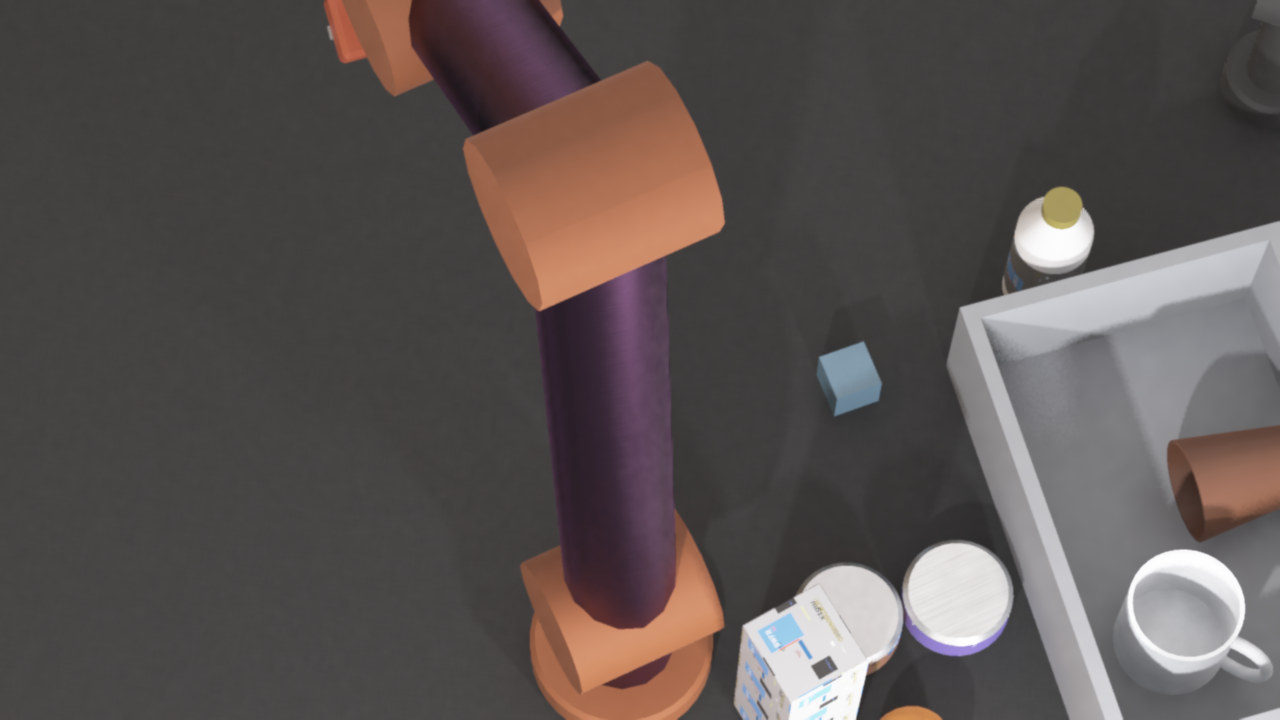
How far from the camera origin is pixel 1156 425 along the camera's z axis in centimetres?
284.9

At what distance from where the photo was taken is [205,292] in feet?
9.476

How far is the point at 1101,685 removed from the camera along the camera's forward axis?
264.8 centimetres

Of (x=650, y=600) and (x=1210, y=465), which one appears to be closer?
(x=650, y=600)

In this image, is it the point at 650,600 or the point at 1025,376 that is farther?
the point at 1025,376

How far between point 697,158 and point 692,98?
930mm

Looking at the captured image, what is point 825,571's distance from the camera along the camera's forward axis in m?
2.768

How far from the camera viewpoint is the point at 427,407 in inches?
112.33

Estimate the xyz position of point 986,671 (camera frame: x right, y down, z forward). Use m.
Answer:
(0.267, 0.240, 2.776)

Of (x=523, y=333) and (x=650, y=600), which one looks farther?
(x=523, y=333)

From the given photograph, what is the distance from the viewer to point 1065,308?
9.157 ft

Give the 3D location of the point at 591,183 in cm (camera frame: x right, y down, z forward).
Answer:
(-2.7, -9.9, 202.0)

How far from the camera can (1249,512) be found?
2766 millimetres

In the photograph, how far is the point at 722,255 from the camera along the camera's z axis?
2904mm

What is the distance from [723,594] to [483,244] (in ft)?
1.154

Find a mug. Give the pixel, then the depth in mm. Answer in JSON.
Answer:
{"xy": [1183, 625], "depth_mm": 2784}

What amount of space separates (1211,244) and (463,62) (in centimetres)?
83.9

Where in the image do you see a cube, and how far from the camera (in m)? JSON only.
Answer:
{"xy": [849, 378], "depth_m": 2.825}

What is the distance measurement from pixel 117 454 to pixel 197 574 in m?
0.120
